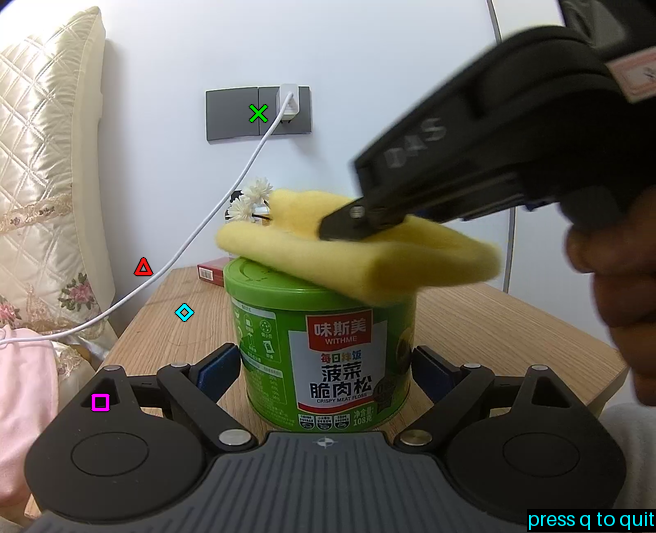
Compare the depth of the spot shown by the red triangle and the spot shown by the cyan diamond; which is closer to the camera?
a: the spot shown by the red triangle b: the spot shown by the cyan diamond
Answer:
b
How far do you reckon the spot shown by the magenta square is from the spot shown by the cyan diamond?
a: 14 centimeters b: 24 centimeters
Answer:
b
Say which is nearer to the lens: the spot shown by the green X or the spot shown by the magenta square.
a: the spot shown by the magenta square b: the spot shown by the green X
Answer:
a
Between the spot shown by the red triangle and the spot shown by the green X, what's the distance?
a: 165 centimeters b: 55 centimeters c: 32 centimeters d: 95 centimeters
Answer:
c
